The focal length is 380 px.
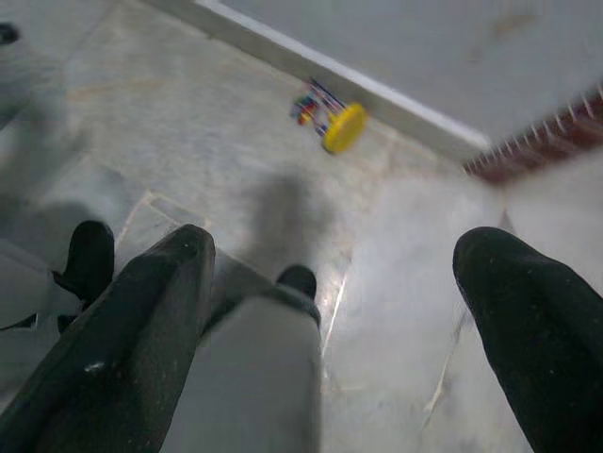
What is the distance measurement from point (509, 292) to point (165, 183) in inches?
25.23

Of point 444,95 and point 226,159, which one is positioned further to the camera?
point 226,159

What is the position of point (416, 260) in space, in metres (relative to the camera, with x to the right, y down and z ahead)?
(0.190, 0.065, 0.630)

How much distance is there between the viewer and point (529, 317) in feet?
0.227

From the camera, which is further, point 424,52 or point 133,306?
point 424,52

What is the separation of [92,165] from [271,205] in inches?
12.53

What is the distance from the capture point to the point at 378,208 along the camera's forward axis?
637 millimetres

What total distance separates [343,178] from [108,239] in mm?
406

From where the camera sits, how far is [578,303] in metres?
0.063

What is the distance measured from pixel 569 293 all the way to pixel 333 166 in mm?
587

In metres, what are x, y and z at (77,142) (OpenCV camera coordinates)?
(-0.388, -0.137, 0.665)

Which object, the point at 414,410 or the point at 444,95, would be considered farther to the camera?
the point at 414,410

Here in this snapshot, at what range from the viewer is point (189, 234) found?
0.094 metres

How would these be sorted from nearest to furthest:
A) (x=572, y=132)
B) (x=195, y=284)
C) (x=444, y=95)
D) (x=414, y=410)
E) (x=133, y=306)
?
(x=133, y=306) < (x=195, y=284) < (x=572, y=132) < (x=444, y=95) < (x=414, y=410)

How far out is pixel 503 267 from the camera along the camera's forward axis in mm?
79

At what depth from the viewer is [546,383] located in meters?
0.066

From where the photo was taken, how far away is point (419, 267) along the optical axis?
629 mm

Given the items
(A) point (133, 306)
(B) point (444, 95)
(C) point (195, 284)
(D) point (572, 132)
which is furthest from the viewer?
(B) point (444, 95)

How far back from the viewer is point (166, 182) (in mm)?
651

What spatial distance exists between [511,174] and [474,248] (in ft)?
1.806

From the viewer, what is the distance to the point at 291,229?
638mm

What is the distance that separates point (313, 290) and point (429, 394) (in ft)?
0.815

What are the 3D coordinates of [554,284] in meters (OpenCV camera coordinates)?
(0.045, 0.011, 0.068)
